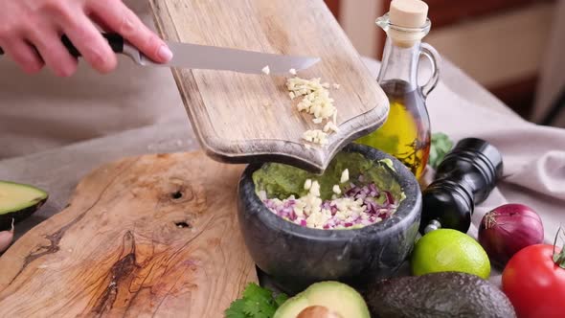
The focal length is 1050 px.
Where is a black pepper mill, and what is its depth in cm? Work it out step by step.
Location: (461, 185)
Edges: (424, 234), (489, 144)
Size in the image = √((489 - 424)² + (234 - 144)²) = 111 px
True size ≈ 9.5 cm
Depth = focal length · true size / size in the image = 1050 · 9.5 / 111 = 89.9 cm
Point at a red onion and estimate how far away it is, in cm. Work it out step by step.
Location: (509, 231)
Edges: (483, 246), (538, 215)
Size in the image = √((538 - 483)² + (246 - 215)²) = 63 px
True size ≈ 5.2 cm
Depth = focal length · true size / size in the image = 1050 · 5.2 / 63 = 86.7 cm
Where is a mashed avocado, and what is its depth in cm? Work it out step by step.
Location: (297, 177)
Edges: (253, 181), (393, 173)
Size in the image = √((393 - 253)² + (181 - 173)²) = 140 px
True size ≈ 11.4 cm
Depth = focal length · true size / size in the image = 1050 · 11.4 / 140 = 85.5 cm
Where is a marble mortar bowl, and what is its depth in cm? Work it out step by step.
Location: (329, 247)
Edges: (247, 245), (418, 228)
Size in the image = √((418 - 247)² + (245 - 228)²) = 172 px
True size ≈ 12.9 cm
Depth = focal length · true size / size in the image = 1050 · 12.9 / 172 = 78.8 cm
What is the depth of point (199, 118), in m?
0.824
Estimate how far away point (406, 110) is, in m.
0.889
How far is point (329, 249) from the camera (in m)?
0.774
